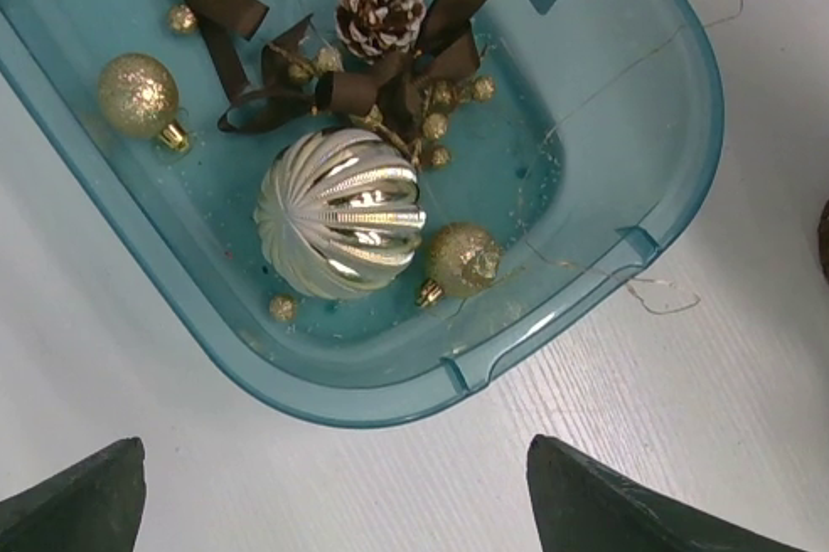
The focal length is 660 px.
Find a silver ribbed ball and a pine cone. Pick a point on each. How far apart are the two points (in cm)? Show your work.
Silver ribbed ball: pixel (341, 211), depth ~ 27.4 cm
Pine cone: pixel (379, 5), depth ~ 30.9 cm
Offset across the image ~ 10.8 cm
Depth offset = 30.9 - 27.4 = 3.5 cm
Straight-line distance = sqrt(offset across the image**2 + depth offset**2) = sqrt(10.8**2 + 3.5**2) = 11.4 cm
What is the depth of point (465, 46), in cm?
32.1
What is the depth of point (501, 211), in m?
0.352
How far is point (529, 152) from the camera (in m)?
0.354
